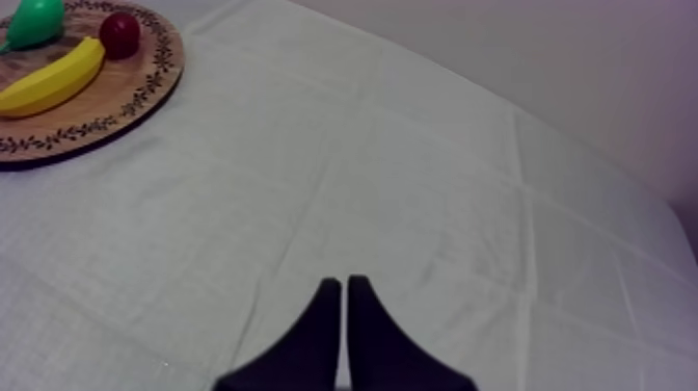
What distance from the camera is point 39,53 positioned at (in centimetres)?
37.8

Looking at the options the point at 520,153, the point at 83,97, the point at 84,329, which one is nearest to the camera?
the point at 84,329

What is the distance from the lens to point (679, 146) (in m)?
0.552

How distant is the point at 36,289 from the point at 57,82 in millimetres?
226

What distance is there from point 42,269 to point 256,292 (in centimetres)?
17.8

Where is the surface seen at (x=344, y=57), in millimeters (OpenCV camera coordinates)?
(-23, -194, 540)

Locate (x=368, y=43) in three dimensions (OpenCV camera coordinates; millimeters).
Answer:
(11, -236, 589)

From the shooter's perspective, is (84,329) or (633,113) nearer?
(84,329)

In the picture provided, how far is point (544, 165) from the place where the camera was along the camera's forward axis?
511mm

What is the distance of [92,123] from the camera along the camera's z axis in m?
0.336

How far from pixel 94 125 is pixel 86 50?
0.368ft

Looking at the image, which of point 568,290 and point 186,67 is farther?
point 186,67

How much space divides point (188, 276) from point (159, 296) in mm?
28

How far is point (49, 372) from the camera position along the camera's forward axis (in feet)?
0.627

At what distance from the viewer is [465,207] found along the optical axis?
1.317 feet

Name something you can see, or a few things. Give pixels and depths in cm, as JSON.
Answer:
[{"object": "plain pale wall", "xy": [582, 63], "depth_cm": 53.3}]

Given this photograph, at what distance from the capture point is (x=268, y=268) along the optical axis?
0.296 metres

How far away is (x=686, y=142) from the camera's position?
547 mm
